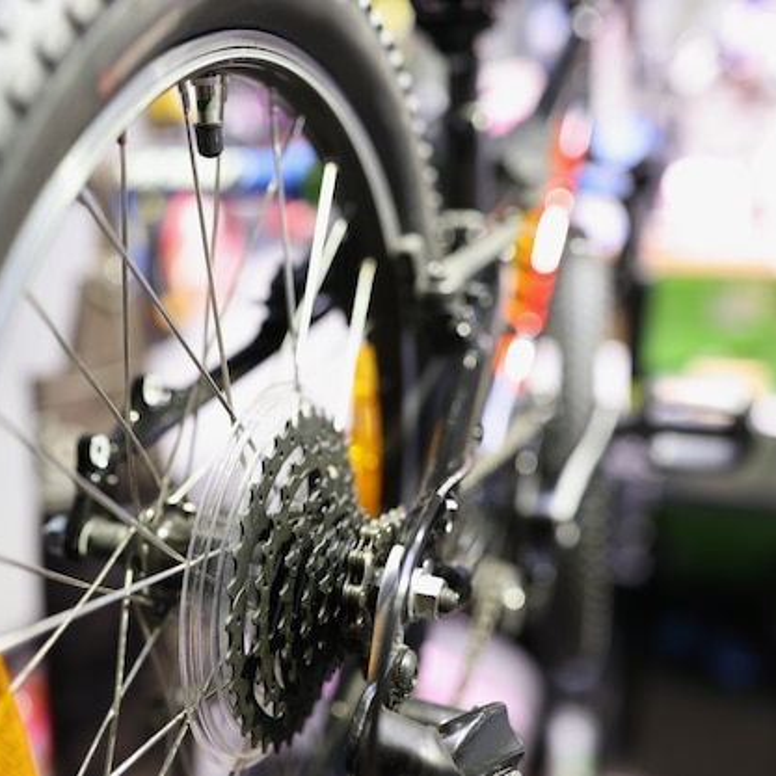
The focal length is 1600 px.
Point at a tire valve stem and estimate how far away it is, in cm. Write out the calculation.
Position in the image: (209, 114)
Edge pixels: (207, 75), (211, 157)
Size in the image = √((211 − 207)² + (157 − 75)²) = 82 px
True size ≈ 3.4 cm
Depth = focal length × true size ÷ size in the image = 1600 × 3.4 ÷ 82 = 66.3 cm
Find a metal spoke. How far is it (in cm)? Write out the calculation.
Position in the image: (207, 239)
Edge pixels: (185, 82), (233, 406)
Size in the image = √((233 − 185)² + (406 − 82)²) = 328 px
True size ≈ 14.2 cm
Depth = focal length × true size ÷ size in the image = 1600 × 14.2 ÷ 328 = 69.3 cm
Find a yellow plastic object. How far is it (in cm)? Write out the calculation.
Position in the image: (367, 432)
Edge pixels: (365, 343), (369, 514)
Size in the image = √((369 − 365)² + (514 − 343)²) = 171 px
True size ≈ 9.2 cm
Depth = focal length × true size ÷ size in the image = 1600 × 9.2 ÷ 171 = 86.1 cm
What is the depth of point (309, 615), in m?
0.678
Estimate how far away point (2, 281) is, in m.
0.536
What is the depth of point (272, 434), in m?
0.689
